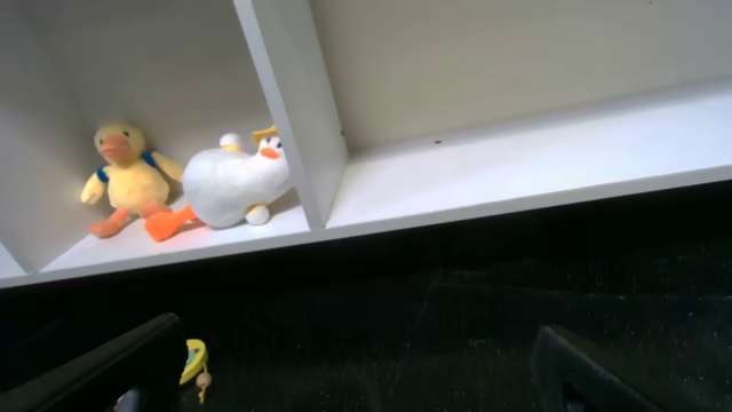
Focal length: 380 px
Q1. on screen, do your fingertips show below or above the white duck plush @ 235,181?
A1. Below.

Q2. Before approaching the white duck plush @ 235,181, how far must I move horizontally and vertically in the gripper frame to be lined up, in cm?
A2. Left 12.2 cm / down 6.5 cm.

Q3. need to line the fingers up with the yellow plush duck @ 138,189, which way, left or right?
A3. Left.

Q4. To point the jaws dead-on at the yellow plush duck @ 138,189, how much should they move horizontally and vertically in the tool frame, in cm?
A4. Left 26.7 cm / down 11.1 cm.

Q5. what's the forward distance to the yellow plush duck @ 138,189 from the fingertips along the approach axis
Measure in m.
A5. 0.314 m.

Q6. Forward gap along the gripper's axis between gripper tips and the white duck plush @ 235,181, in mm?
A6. 237 mm.

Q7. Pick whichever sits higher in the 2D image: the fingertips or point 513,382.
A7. The fingertips.

